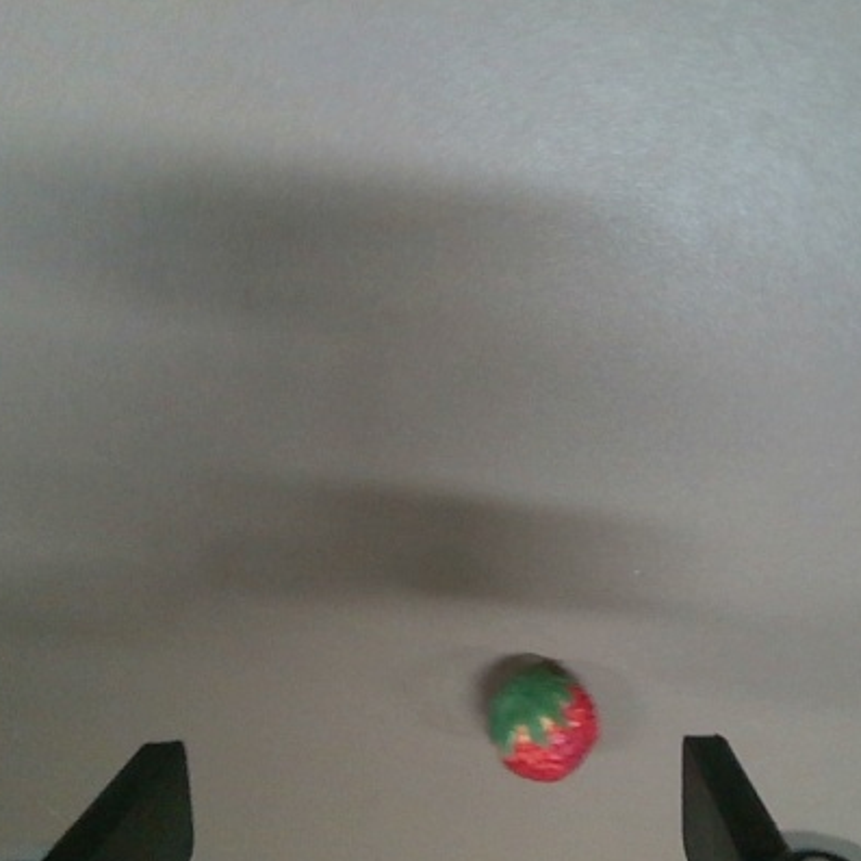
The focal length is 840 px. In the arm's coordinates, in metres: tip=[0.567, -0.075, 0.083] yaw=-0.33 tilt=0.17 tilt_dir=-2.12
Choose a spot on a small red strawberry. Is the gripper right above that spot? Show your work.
Small red strawberry: at (543, 721)
Going straight down, the gripper lands at: (464, 572)
Offset right in the image ≈ 0.022 m
Offset up in the image ≈ -0.035 m
Image right, in the arm's axes = (cos(yaw), sin(yaw)) = (cos(-0.33), sin(-0.33)) = (0.946, -0.324)
Image up, in the arm's axes = (-sin(yaw), cos(yaw)) = (0.324, 0.946)
Move = offset right × image right + offset up × image up = 0.022 × (0.946, -0.324) + (-0.035) × (0.324, 0.946) = (0.009, -0.040) m
New position = tip + move = (0.567, -0.075) + (0.009, -0.040) = (0.576, -0.115) m
Distance to move = √(0.009² + (-0.040)²) = 0.041 m
Lined up (within 0.02 m)? 0.041 ≥ 0.02, so no
